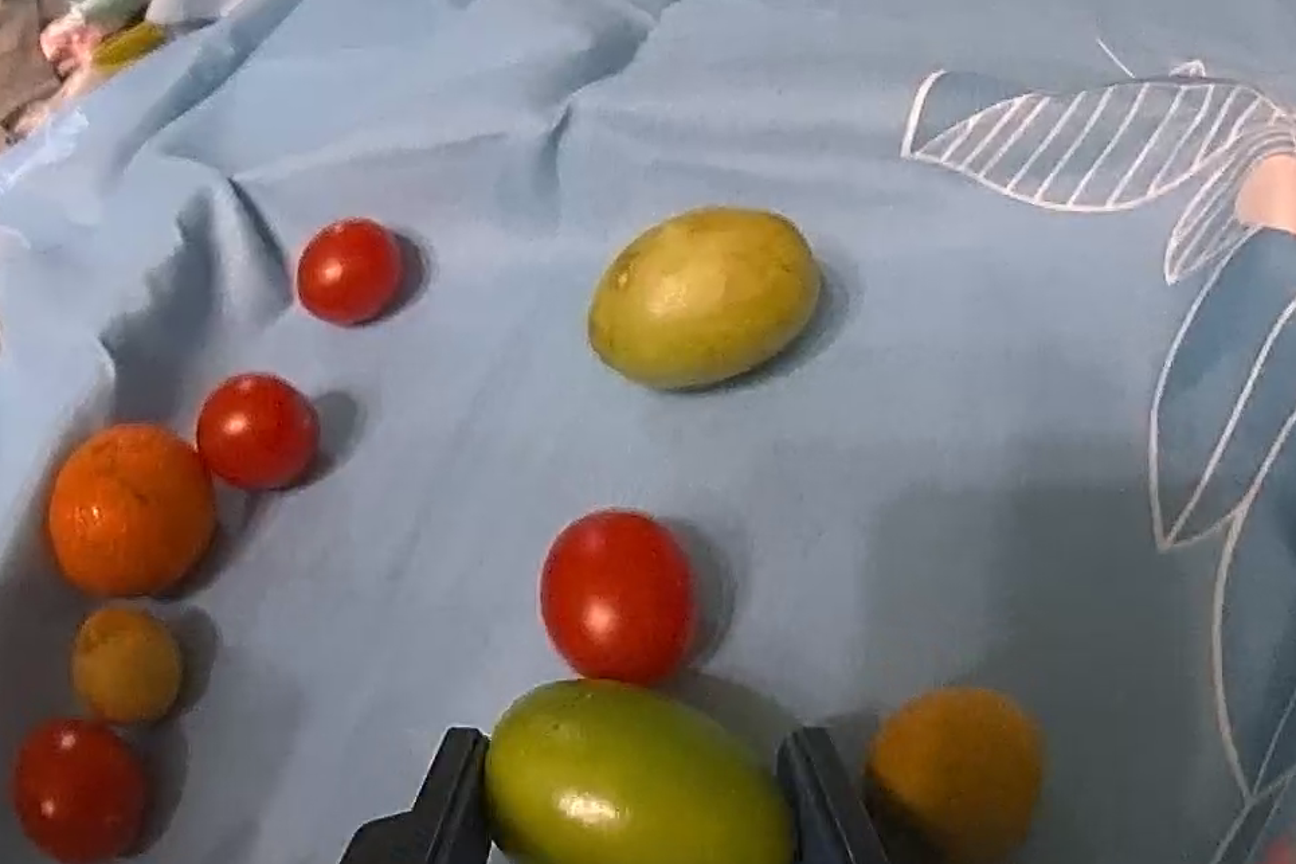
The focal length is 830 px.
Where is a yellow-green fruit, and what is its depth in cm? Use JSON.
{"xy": [712, 290], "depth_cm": 14.6}
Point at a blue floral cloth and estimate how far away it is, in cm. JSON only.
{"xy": [1257, 260], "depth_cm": 12.1}
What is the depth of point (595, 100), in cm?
18.1
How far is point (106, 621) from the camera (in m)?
0.146
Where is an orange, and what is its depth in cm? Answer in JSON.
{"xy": [130, 520], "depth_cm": 15.3}
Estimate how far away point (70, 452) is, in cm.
16.9
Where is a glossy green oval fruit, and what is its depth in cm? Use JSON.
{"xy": [623, 800], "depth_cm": 9.9}
